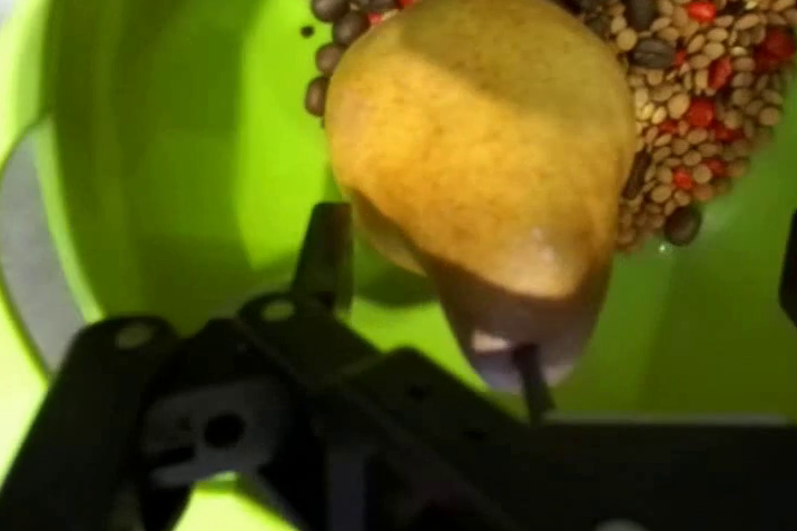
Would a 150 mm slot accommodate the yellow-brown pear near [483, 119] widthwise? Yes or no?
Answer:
Yes.
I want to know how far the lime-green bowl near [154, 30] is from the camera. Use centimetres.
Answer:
16.6 cm.
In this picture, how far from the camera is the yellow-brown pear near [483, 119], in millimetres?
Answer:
151 mm.
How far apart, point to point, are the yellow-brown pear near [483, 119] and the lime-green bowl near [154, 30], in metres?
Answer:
0.070 m.
